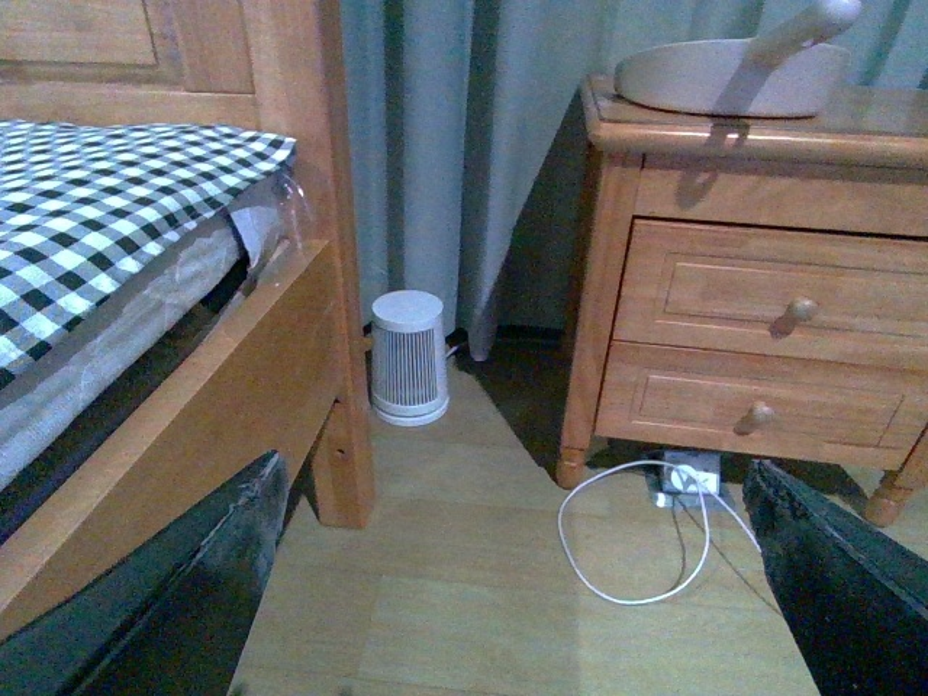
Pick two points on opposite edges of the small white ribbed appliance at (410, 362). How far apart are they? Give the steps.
Physical size ≈ 21.8 cm
Edges: (410, 290), (410, 425)
Size in the image = 425 - 290 = 135 px
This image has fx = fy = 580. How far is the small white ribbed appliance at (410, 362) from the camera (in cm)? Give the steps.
Distance = focal length × physical size / size in the image = 580 × 21.8 / 135 = 93.7 cm
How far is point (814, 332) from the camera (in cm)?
63.7
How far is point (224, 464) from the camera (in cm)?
34.6
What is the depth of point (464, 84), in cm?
84.1
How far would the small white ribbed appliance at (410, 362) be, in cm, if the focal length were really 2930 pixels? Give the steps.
Distance = focal length × physical size / size in the image = 2930 × 21.8 / 135 = 473.1 cm
